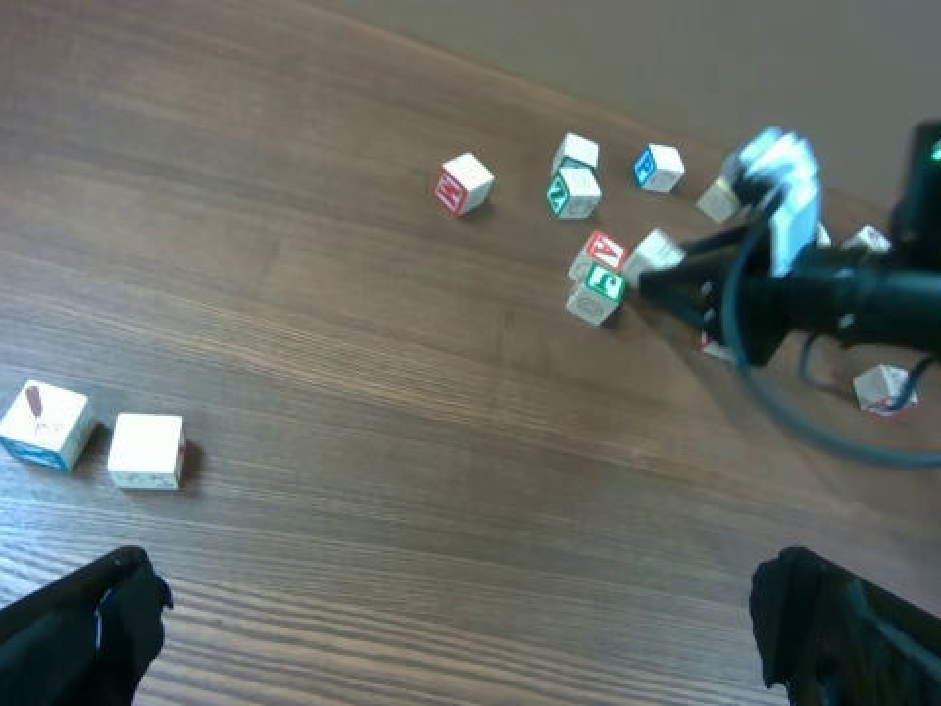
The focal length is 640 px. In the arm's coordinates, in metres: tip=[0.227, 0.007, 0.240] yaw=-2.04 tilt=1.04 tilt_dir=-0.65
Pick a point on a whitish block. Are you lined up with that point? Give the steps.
Whitish block: pixel (48, 422)
Where the gripper would land if it went straight down: (307, 692)
Offset right in the image ≈ -0.140 m
Offset up in the image ≈ 0.108 m
Image right, in the arm's axes = (cos(yaw), sin(yaw)) = (cos(-2.04), sin(-2.04)) = (-0.452, -0.892)
Image up, in the arm's axes = (-sin(yaw), cos(yaw)) = (0.892, -0.452)
Move = offset right × image right + offset up × image up = -0.140 × (-0.452, -0.892) + 0.108 × (0.892, -0.452) = (0.160, 0.076) m
Goal = tip + move = (0.227, 0.007) + (0.160, 0.076) = (0.387, 0.083) m
Length of the move = √(0.160² + 0.076²) = 0.177 m
Lined up (within 0.02 m)? 0.177 ≥ 0.02, so no
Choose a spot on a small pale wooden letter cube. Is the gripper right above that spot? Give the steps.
Small pale wooden letter cube: pixel (596, 295)
Where the gripper would land if it went straight down: (307, 692)
Offset right in the image ≈ 0.166 m
Offset up in the image ≈ 0.257 m
Image right, in the arm's axes = (cos(yaw), sin(yaw)) = (cos(-2.04), sin(-2.04)) = (-0.452, -0.892)
Image up, in the arm's axes = (-sin(yaw), cos(yaw)) = (0.892, -0.452)
Move = offset right × image right + offset up × image up = 0.166 × (-0.452, -0.892) + 0.257 × (0.892, -0.452) = (0.154, -0.264) m
Goal = tip + move = (0.227, 0.007) + (0.154, -0.264) = (0.381, -0.257) m
Length of the move = √(0.154² + (-0.264)²) = 0.306 m
Lined up (within 0.02 m)? 0.306 ≥ 0.02, so no
